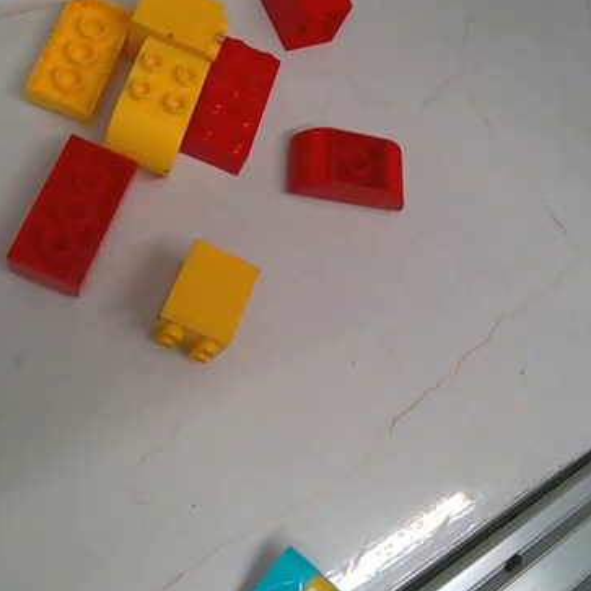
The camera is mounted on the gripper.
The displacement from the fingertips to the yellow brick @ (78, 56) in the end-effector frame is 10.0 cm to the left, 3.7 cm up and 25.2 cm forward.
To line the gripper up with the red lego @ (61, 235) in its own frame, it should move 9.4 cm to the left and 2.6 cm down.
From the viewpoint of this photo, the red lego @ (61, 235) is 26.6 cm away.
